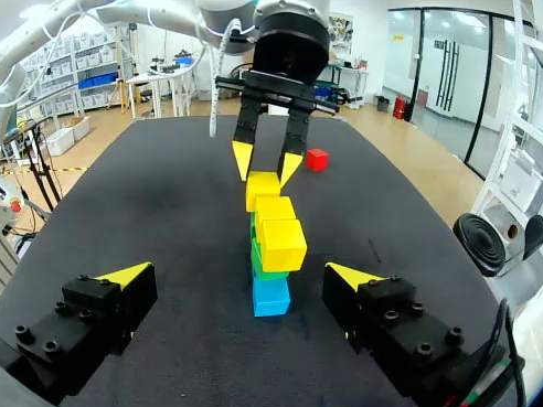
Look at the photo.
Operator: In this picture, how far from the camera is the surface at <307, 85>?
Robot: 21.6 centimetres.
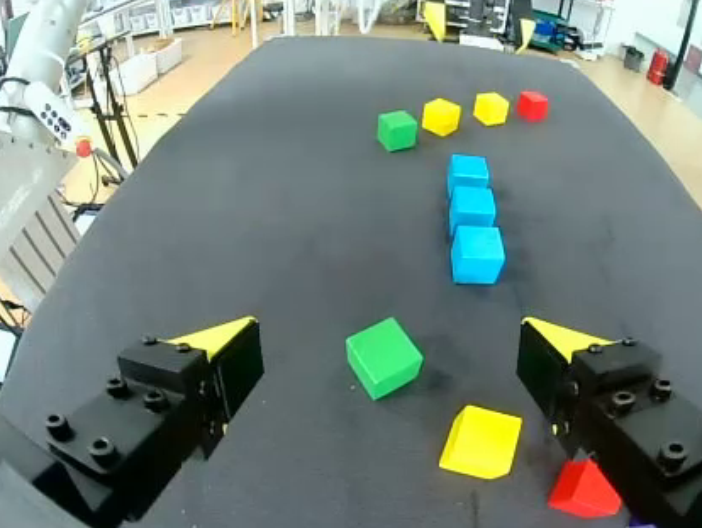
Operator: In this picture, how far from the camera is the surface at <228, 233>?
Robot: 28.0 centimetres.
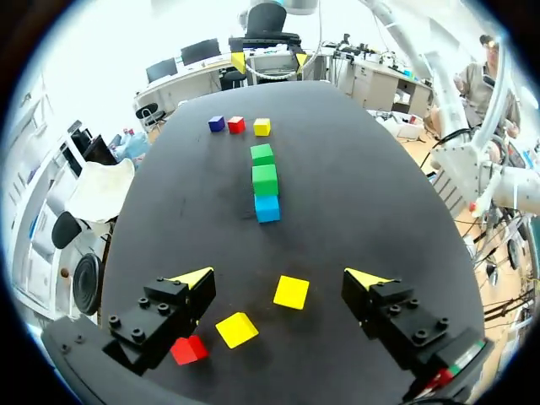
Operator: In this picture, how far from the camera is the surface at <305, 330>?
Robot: 16.4 centimetres.
